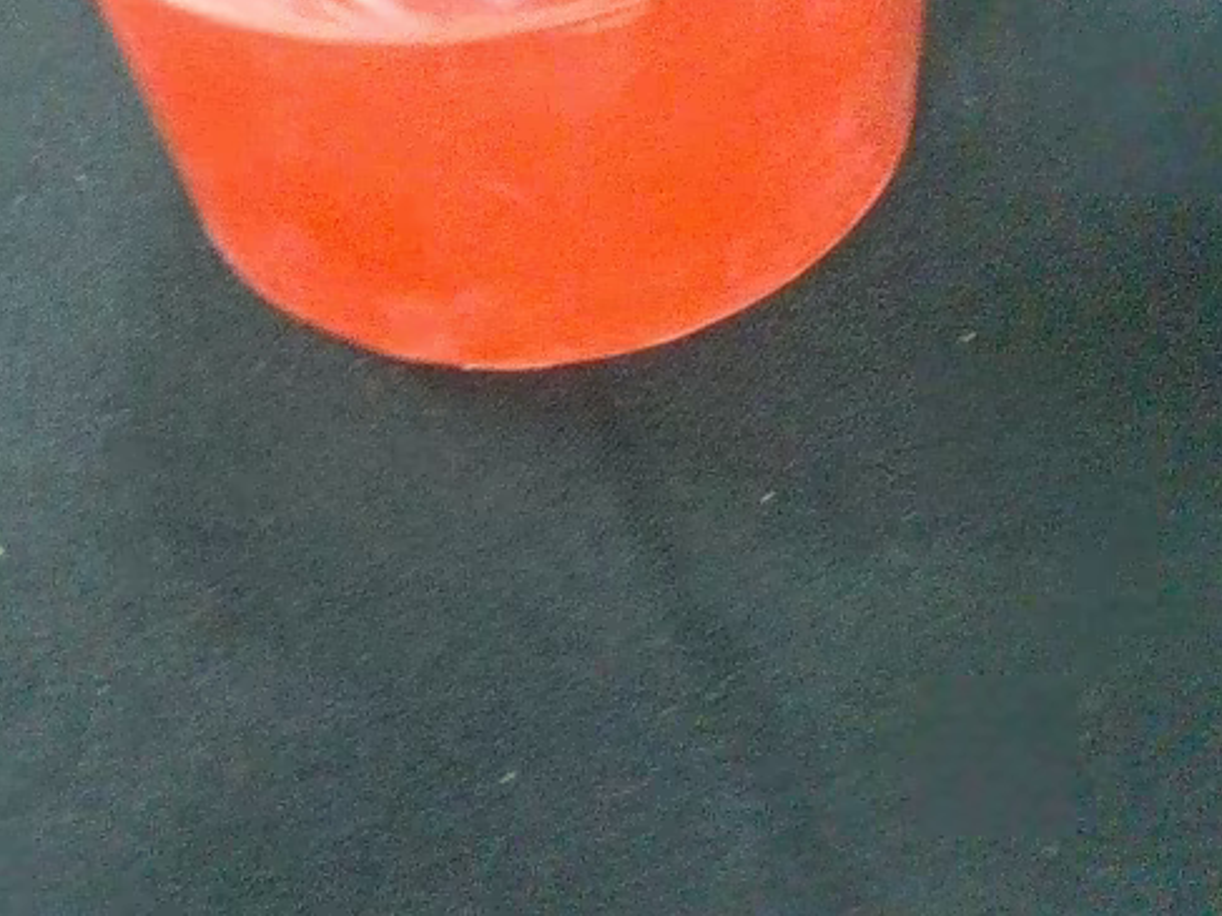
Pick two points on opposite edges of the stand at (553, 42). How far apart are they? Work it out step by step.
True size ≈ 8.6 cm
Endpoints: (122, 44), (920, 42)
Size in pixels = √((920 - 122)² + (44 - 42)²) = 798 px
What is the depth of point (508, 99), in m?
0.14
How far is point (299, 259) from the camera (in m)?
0.17
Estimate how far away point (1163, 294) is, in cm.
16.1
